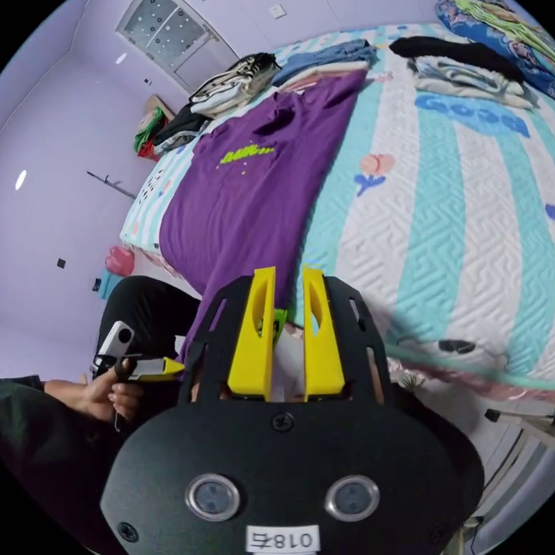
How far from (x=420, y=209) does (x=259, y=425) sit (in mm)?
235

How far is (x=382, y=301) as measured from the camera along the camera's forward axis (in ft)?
0.608

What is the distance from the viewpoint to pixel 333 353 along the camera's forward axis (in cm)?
6.9

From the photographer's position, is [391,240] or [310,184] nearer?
[391,240]

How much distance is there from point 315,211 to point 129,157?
294.8 centimetres

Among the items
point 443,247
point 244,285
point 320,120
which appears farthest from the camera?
point 320,120

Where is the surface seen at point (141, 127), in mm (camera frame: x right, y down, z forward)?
(-1744, -1845, 1658)

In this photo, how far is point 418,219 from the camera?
0.559ft

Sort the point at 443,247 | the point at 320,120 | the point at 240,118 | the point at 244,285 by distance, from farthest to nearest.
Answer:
the point at 240,118
the point at 320,120
the point at 443,247
the point at 244,285

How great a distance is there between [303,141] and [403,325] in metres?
0.334

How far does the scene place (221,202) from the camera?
36.0 cm

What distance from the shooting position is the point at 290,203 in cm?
26.5

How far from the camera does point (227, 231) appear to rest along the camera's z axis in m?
0.324

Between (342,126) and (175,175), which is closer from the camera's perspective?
(342,126)

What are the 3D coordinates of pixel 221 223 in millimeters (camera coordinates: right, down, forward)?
(-102, -96, 339)

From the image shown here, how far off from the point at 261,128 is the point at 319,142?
185mm

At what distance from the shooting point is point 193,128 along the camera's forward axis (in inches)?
25.66

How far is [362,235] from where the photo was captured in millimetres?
205

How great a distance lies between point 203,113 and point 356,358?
0.985 m

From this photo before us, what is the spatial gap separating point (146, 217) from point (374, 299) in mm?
753

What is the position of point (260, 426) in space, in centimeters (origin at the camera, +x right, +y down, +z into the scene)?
(-0.5, 4.1, 4.5)

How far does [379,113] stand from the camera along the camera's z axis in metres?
0.248

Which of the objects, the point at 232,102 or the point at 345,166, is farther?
the point at 232,102
